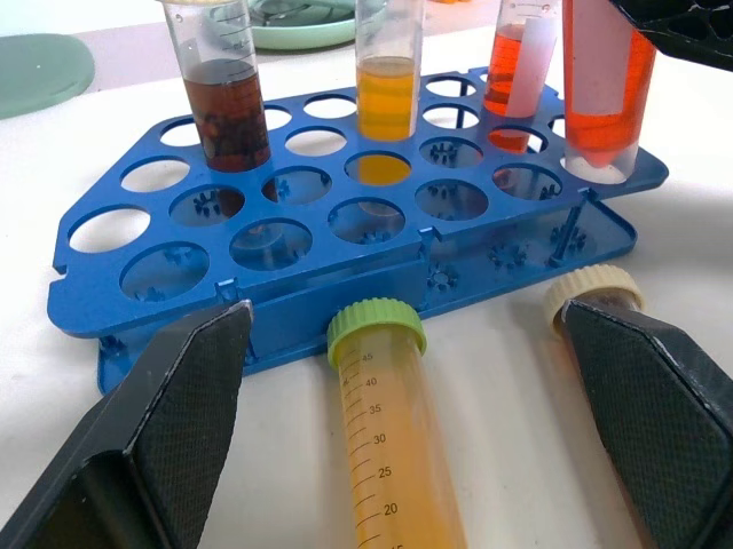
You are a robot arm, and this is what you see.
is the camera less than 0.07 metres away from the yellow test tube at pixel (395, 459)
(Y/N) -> N.
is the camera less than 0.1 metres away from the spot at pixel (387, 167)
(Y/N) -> N.
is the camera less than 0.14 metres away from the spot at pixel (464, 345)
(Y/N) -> N.
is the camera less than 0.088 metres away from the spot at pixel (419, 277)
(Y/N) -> N.
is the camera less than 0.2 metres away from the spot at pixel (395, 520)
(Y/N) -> Y.
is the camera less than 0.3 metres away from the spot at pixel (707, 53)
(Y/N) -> Y.
